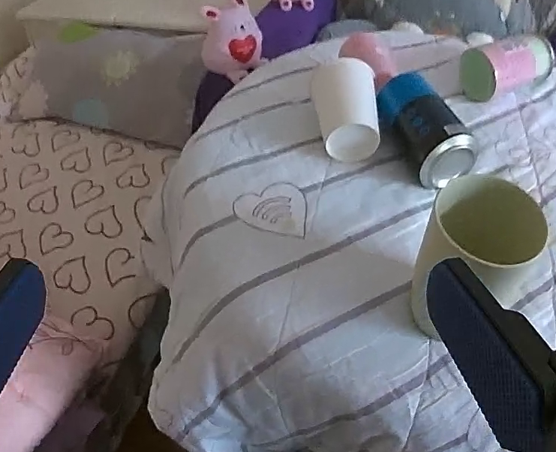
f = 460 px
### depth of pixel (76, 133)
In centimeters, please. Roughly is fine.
I'd say 115 cm.

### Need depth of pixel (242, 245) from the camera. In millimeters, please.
It's 371 mm away.

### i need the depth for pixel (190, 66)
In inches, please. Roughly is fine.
42 in, roughly.

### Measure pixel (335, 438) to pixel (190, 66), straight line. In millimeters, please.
Straight line: 952 mm.

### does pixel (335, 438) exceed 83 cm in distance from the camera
No

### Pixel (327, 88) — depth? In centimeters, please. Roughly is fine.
The depth is 43 cm.

